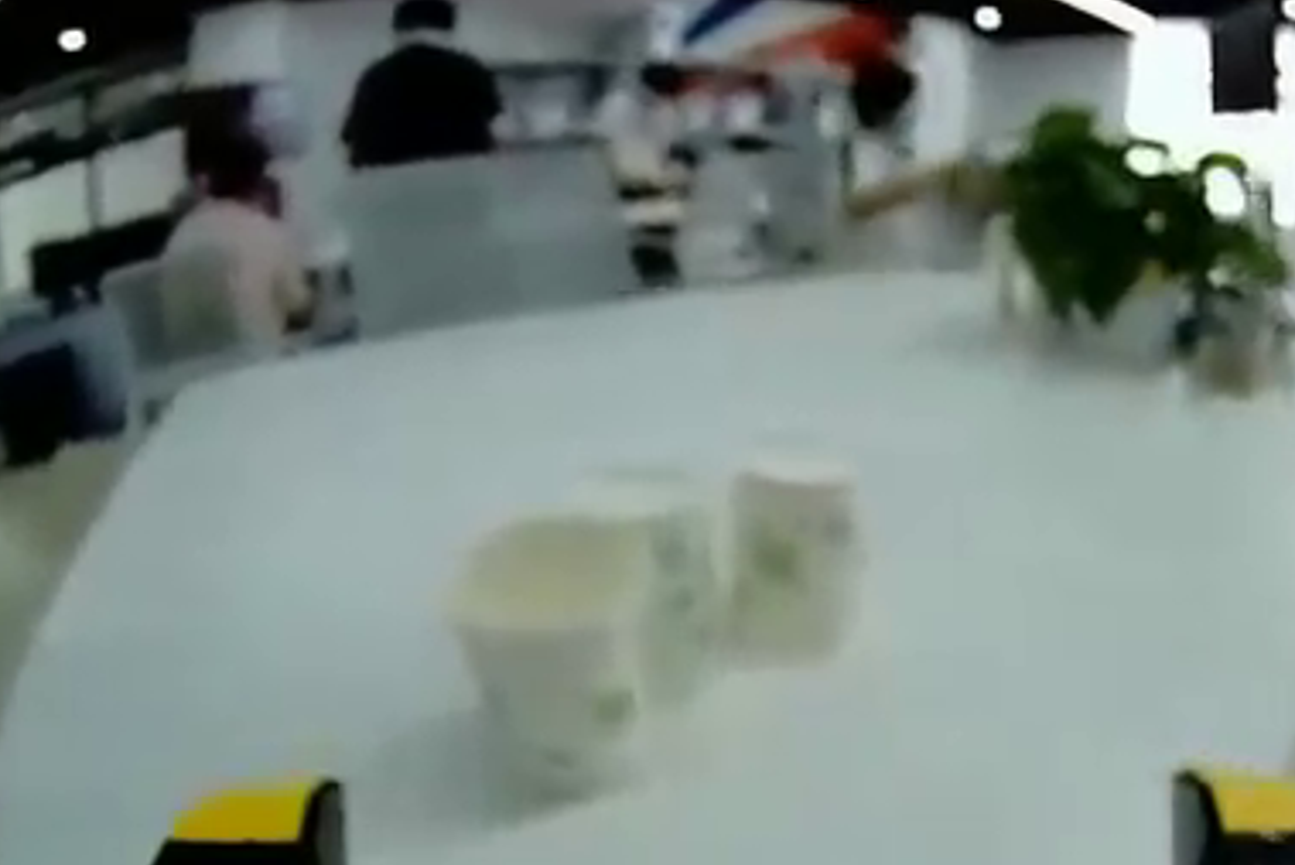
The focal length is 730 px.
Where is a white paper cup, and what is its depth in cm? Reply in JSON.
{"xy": [654, 504], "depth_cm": 27.9}
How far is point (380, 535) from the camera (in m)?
0.424
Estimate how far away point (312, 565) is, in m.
0.388
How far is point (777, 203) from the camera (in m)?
2.936
